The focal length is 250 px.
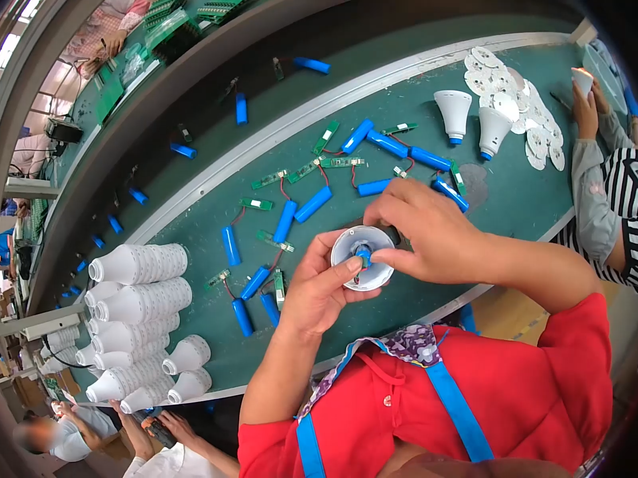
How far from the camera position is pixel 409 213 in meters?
0.19

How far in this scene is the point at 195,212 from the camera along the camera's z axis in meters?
0.41

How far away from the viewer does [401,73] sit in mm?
343

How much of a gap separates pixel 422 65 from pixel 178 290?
61.3 centimetres

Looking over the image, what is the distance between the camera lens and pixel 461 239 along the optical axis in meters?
0.18

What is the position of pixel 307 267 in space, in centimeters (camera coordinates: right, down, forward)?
(-1.2, 3.0, 25.8)

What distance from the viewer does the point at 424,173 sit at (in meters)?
0.35

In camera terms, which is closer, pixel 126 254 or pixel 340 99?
pixel 126 254

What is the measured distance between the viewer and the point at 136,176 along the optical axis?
17.14 inches

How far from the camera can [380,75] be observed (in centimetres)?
34.9

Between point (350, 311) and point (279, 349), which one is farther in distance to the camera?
point (350, 311)

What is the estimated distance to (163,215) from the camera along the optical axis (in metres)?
0.42

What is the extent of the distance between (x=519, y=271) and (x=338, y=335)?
293mm

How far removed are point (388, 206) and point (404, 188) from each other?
29mm

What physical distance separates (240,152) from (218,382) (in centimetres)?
46.1

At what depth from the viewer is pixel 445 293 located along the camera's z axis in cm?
35.3

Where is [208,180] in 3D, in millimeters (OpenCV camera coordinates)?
(-197, -108, 404)

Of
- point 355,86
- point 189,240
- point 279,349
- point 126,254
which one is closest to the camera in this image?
point 279,349

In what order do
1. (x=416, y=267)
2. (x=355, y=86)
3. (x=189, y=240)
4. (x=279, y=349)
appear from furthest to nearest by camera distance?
(x=189, y=240)
(x=355, y=86)
(x=279, y=349)
(x=416, y=267)

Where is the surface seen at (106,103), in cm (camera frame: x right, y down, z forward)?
(-62.8, -43.6, 44.4)

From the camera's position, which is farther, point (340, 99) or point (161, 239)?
point (161, 239)

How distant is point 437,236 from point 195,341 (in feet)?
1.45

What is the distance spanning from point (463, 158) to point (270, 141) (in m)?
0.33
